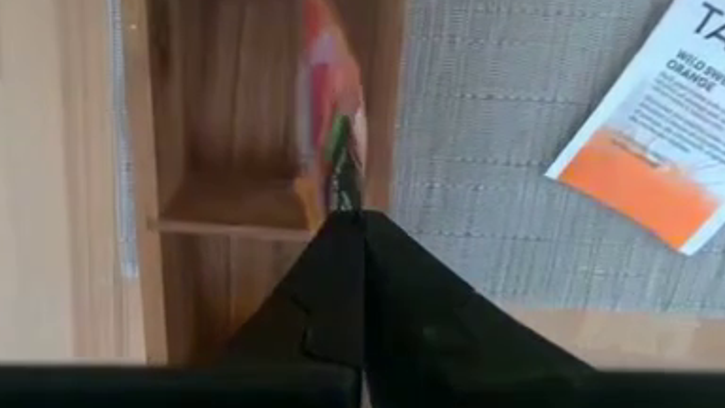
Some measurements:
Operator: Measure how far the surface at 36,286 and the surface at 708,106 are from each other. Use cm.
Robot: 27.3
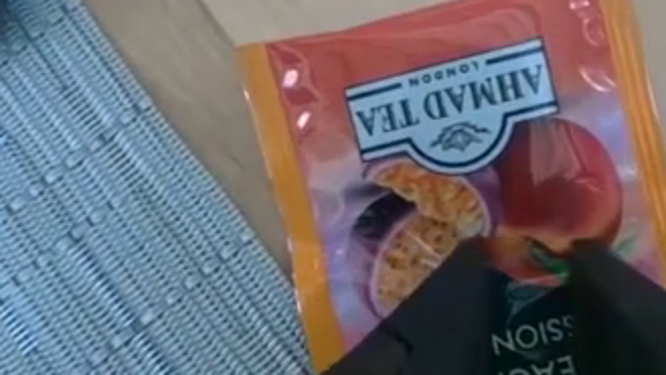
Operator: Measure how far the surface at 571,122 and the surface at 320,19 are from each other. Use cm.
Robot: 4.5
